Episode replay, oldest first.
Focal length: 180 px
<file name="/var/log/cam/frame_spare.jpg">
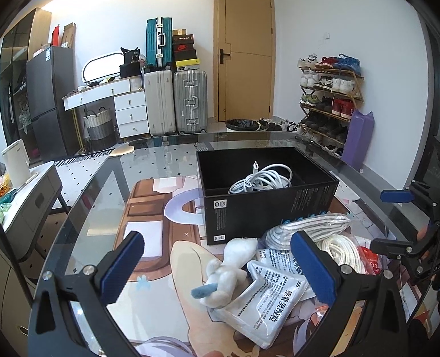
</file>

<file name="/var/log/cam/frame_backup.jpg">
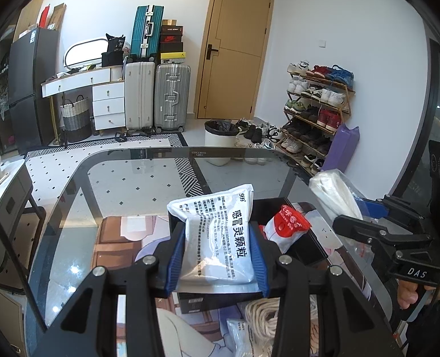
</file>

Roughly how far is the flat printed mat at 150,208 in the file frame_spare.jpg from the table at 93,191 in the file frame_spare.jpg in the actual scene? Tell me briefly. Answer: It comes to 6.3 inches.
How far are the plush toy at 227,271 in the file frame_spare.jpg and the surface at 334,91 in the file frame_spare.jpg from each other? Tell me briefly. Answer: Approximately 63.6 inches.
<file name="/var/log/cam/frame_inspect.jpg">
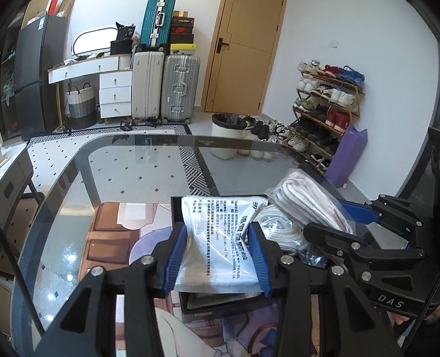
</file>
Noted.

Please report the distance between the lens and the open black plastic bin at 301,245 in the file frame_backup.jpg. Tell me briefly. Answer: 8.2 inches.
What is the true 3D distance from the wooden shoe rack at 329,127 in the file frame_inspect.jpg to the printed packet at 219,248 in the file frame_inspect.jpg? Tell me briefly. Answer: About 60.1 inches.
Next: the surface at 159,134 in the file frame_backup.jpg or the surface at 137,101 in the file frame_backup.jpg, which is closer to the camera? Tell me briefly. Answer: The surface at 137,101 in the file frame_backup.jpg is in front.
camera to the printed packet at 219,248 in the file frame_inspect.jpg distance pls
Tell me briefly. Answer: Roughly 4.4 inches.
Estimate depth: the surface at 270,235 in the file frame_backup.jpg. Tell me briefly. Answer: Looks like 8.9 inches.
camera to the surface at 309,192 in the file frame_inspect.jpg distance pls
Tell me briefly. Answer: It's roughly 5.2 inches from the lens.
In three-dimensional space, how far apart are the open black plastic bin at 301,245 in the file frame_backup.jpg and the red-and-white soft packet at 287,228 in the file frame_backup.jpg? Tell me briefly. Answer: Looks like 1.4 inches.
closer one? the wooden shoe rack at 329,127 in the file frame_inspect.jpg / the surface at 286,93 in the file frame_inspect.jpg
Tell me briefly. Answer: That would be the wooden shoe rack at 329,127 in the file frame_inspect.jpg.
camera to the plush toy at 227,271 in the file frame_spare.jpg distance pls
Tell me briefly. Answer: Around 5.4 inches.
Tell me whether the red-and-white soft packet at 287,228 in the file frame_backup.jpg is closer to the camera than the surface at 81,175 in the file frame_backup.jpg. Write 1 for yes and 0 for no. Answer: 1
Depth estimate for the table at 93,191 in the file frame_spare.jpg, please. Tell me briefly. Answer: 11.6 inches from the camera.
